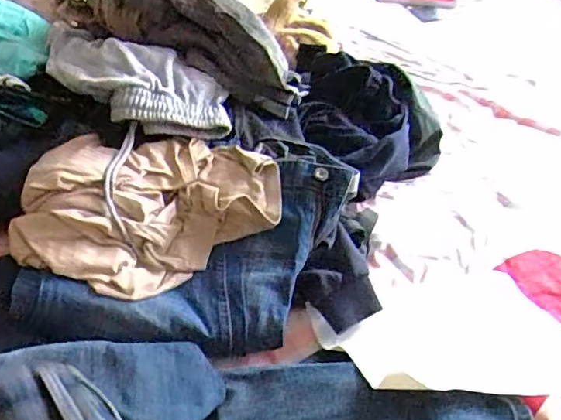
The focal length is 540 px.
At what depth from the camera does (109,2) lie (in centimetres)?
84.9

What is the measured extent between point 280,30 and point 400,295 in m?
0.62

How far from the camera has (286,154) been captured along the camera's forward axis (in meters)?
0.77

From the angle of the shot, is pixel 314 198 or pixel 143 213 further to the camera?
pixel 314 198

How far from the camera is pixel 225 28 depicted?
0.79 m

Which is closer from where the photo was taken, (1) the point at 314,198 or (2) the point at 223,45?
(1) the point at 314,198

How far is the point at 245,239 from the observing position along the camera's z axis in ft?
2.24

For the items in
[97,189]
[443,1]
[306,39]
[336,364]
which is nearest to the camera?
[336,364]

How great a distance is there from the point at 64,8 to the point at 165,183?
451 mm

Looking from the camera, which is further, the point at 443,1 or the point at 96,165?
the point at 443,1

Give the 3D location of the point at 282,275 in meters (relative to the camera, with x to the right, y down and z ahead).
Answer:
(0.002, 0.080, 0.655)

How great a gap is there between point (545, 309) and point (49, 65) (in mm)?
780

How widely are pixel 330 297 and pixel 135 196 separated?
26.7 cm

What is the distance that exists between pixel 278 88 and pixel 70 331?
1.427 feet

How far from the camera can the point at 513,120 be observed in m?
1.12

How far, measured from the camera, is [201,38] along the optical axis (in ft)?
2.60

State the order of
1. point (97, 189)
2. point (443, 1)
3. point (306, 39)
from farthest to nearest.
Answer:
point (443, 1) > point (306, 39) > point (97, 189)

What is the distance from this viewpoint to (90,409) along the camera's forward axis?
38.9 centimetres

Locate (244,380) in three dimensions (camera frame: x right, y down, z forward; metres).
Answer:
(-0.038, 0.178, 0.565)

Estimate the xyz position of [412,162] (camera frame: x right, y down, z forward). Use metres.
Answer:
(0.217, -0.078, 0.897)

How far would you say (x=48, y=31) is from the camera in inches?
33.51

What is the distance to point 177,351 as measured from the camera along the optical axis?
571 mm

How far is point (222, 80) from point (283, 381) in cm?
45.2
